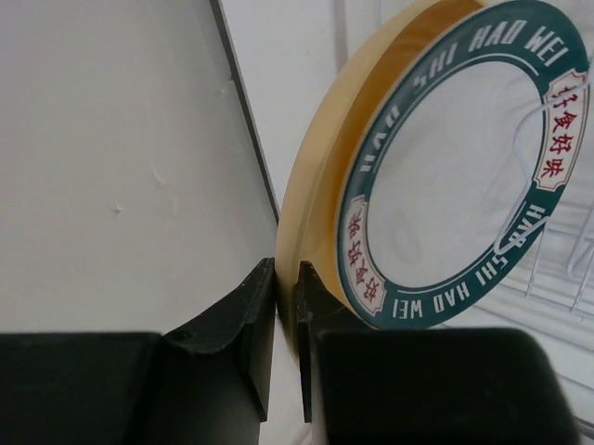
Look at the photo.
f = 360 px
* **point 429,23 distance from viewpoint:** 5.2 inches
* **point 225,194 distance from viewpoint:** 20.5 inches
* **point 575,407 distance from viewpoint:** 12.7 inches
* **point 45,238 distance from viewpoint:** 14.2 inches
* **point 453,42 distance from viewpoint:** 5.6 inches
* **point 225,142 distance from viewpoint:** 20.1 inches
